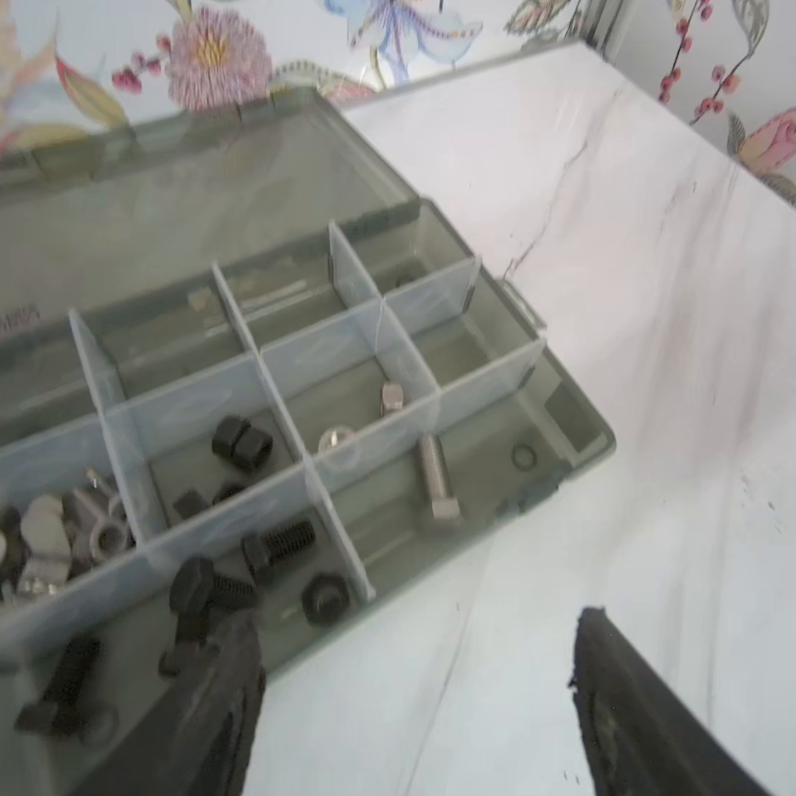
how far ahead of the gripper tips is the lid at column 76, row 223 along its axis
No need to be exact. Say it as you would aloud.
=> Twenty-nine centimetres.
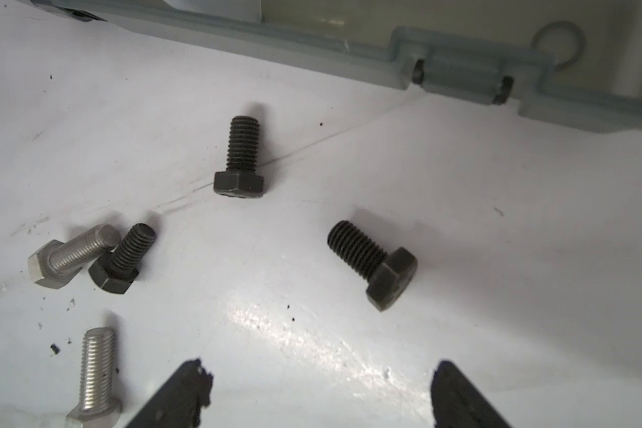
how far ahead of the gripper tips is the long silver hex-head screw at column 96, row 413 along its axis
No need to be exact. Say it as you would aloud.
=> Six centimetres.
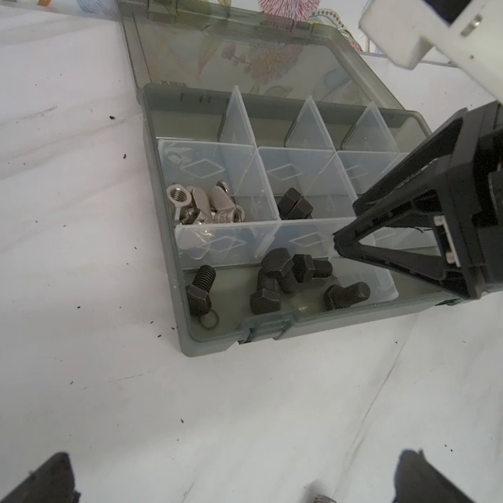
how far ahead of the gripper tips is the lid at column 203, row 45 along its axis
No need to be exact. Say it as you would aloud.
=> Thirty-nine centimetres.
